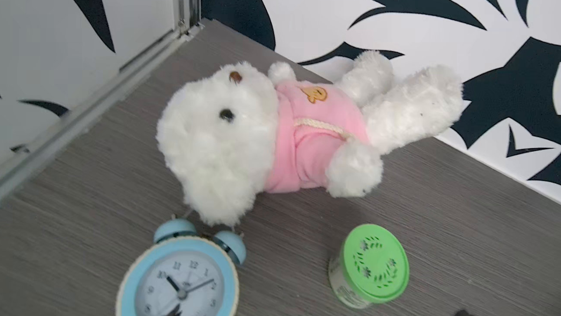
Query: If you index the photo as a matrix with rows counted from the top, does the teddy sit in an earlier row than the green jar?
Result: Yes.
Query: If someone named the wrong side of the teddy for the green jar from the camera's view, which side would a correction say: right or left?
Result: Right.
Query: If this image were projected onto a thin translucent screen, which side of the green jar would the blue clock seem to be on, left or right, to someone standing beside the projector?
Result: Left.
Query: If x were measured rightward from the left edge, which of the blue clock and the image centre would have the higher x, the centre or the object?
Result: The centre.
